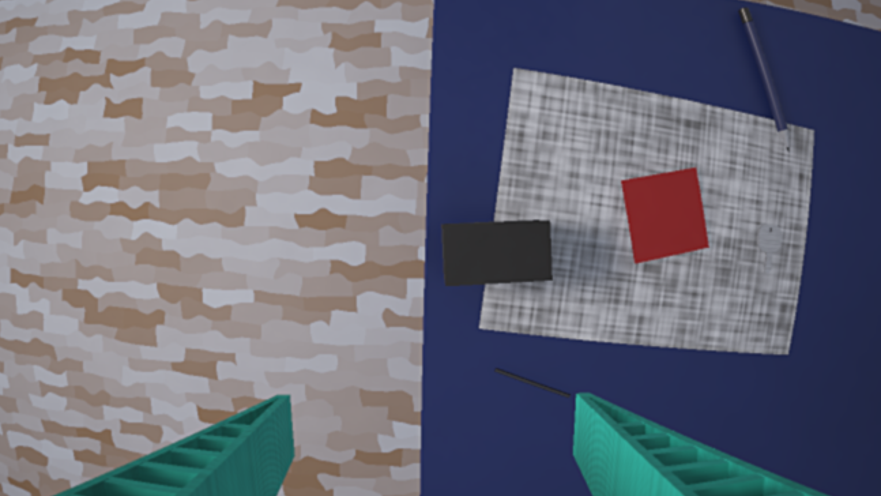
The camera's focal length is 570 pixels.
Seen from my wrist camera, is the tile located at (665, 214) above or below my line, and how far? up by 4.8 cm
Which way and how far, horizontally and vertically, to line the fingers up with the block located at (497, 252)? right by 4.6 cm, up by 2.2 cm
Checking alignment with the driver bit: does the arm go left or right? right
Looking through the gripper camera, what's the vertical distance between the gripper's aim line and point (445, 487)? down by 19.5 cm
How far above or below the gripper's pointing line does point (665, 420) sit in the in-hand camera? down by 14.1 cm
